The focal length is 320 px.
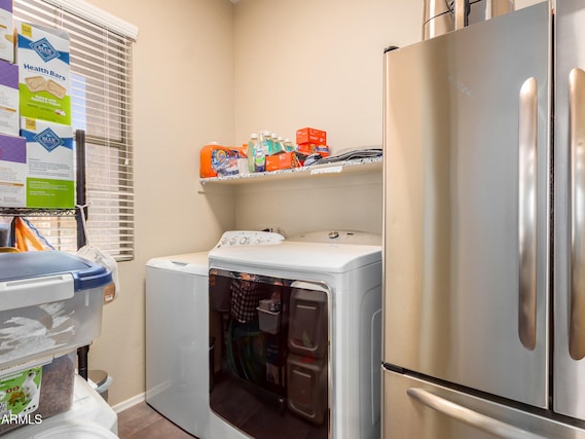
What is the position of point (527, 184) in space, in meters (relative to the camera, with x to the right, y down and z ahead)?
(0.66, -0.10, 0.88)

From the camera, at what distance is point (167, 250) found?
85.6 inches

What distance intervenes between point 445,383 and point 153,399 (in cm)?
175

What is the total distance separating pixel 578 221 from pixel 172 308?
5.99 ft

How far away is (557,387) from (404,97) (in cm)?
97

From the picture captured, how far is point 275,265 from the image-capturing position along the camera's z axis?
4.40ft

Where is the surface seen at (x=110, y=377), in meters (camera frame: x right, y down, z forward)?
(-1.01, 0.88, 1.77)

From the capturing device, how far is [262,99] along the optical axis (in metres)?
2.48

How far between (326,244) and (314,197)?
0.43m

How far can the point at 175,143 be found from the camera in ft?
7.26

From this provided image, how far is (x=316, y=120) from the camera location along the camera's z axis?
7.17 ft

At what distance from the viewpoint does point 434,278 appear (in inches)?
41.0

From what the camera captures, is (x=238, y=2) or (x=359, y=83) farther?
(x=238, y=2)

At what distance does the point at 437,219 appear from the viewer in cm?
103

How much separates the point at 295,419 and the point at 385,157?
1118mm

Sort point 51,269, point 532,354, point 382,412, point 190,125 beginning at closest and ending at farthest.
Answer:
point 51,269, point 532,354, point 382,412, point 190,125

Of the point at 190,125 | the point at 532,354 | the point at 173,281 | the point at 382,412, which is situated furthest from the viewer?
the point at 190,125

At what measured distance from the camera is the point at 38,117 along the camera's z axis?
3.17 feet

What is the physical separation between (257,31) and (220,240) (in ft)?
5.45

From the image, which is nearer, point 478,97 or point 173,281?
point 478,97

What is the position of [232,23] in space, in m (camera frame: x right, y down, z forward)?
(-0.50, -1.64, 2.65)

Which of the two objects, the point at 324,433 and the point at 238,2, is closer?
the point at 324,433

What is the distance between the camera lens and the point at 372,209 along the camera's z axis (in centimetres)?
194
